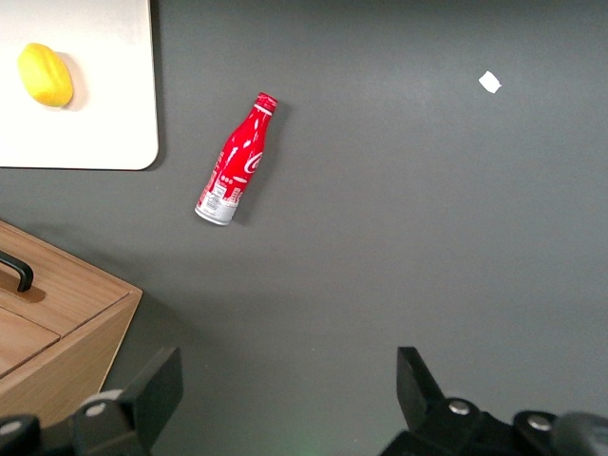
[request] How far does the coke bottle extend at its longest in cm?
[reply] 18.7 centimeters
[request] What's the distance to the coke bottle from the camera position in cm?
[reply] 48.2 centimeters
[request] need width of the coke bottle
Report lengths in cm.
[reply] 5.2 centimeters
